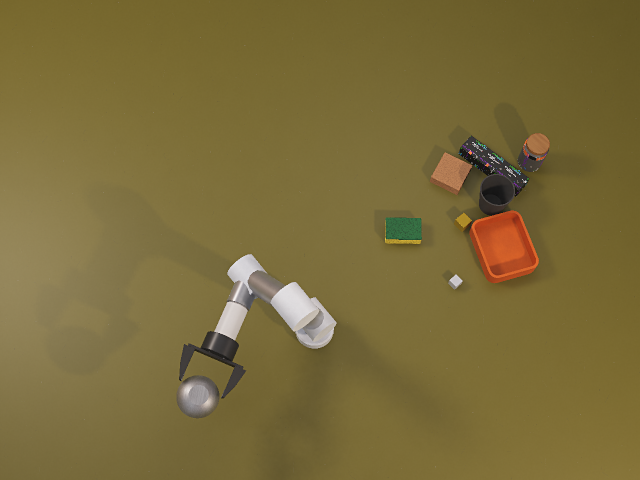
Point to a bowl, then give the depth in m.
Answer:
[197,396], 1.895 m

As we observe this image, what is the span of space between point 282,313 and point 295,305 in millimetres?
35

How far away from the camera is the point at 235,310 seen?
1954 mm

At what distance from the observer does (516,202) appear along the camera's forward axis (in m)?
2.318

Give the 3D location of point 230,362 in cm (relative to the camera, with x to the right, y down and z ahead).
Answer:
(-19.0, 26.0, 193.1)

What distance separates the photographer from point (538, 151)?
2.250 m

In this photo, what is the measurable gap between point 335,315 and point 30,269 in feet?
2.491

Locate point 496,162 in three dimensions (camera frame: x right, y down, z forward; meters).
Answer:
(0.449, -0.197, 2.313)

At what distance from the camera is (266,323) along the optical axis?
219.6cm

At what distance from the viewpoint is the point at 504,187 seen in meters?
2.273

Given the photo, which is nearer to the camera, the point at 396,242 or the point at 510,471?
the point at 510,471

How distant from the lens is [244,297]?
77.35 inches

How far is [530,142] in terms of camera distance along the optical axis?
2259mm

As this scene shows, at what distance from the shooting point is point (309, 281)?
88.04 inches

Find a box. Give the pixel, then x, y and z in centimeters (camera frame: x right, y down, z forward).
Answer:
(451,173), at (33.4, -16.9, 231.2)

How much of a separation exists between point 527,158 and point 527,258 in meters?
0.253

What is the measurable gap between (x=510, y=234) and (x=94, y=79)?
1169 mm

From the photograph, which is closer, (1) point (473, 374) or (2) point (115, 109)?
(1) point (473, 374)

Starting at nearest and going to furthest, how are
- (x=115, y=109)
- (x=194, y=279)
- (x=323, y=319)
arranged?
(x=323, y=319), (x=194, y=279), (x=115, y=109)
